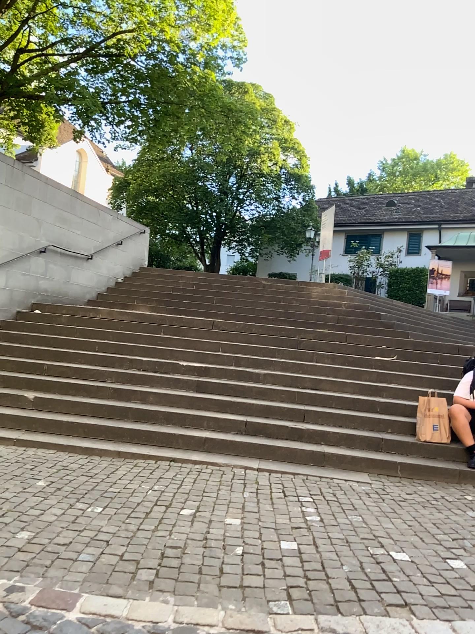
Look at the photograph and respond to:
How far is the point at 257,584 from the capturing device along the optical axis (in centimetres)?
270

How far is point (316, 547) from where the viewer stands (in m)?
3.18

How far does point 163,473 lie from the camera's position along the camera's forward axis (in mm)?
4445

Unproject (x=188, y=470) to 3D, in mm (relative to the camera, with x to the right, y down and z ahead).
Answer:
(-422, 1393, 4566)

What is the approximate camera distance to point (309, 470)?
15.7ft

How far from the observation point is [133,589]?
8.41ft

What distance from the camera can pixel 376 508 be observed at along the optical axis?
12.9 ft

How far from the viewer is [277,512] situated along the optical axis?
3.69m

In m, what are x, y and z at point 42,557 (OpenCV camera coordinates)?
(-1.04, 1.32, 2.81)

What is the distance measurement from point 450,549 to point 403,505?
2.53 feet

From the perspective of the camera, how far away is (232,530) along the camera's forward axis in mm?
3340

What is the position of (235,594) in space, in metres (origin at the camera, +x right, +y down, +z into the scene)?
(-0.01, 1.40, 2.60)

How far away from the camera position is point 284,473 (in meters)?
4.68

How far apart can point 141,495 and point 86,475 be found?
62 centimetres
